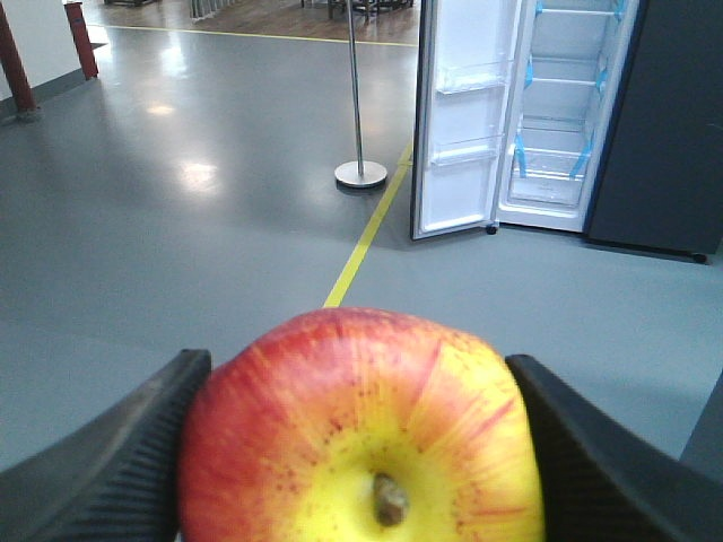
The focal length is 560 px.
[request] What's the camera's distance to the spot at <428, 162>?
[reply] 2.07 metres
[request] Work out how far the spot at <624, 207> is from the camera's viewpoint.
[reply] 2.16 metres
[request] Where along the depth axis is the spot at <428, 175>, counting from the camera?
[reply] 2.11 metres
[request] Going by depth from the camera, is the spot at <598, 148> the nearer one relative to the spot at <279, 125>? Reply YES or NO.
[reply] YES
[request] Looking at this photo, what's the depth of the spot at <20, 176>?
[reply] 2.98 metres
